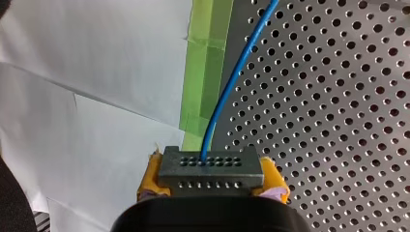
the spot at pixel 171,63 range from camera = 385 millimeters.
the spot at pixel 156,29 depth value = 381 millimeters.
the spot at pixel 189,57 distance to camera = 374 millimeters.
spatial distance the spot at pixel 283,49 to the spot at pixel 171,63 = 144 millimeters.
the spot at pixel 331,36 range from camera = 312 millimeters.
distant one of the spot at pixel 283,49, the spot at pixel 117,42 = The spot at pixel 117,42.
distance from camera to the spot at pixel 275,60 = 338 millimeters.
